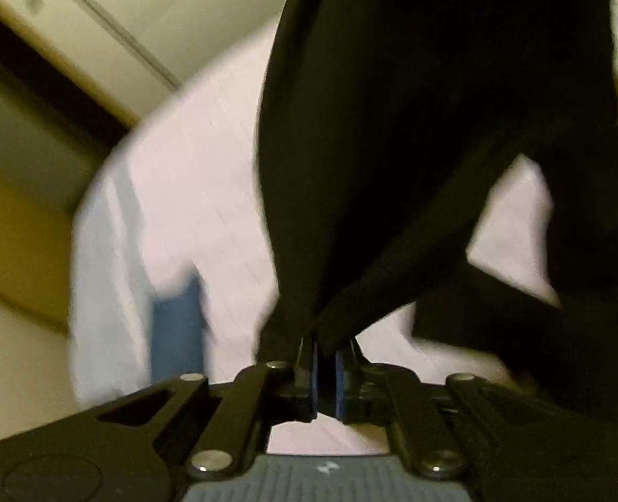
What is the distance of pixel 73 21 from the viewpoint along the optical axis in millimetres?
1331

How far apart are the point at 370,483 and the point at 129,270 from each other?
2.745ft

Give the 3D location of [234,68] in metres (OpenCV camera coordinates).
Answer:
(-0.204, -0.489, 0.958)

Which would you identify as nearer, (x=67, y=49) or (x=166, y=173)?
(x=166, y=173)

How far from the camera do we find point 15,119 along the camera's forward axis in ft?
5.381

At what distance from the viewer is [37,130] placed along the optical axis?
1.758 m

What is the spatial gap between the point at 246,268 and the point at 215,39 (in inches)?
61.21

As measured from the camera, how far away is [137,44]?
1.547 metres

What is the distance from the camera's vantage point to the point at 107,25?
141.6cm

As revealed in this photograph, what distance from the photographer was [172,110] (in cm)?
103.5

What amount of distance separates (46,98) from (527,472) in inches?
91.74

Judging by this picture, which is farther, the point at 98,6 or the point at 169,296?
the point at 98,6

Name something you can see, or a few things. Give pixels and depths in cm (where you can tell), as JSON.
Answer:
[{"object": "black garment", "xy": [431, 90]}, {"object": "bed", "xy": [209, 170], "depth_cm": 79.0}]

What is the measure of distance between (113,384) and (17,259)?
1454 millimetres

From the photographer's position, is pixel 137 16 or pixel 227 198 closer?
pixel 227 198

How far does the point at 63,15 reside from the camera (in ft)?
4.206

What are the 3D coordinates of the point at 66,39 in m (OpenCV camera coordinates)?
(-1.149, -0.992, 1.367)

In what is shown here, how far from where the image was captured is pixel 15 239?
5.380 ft
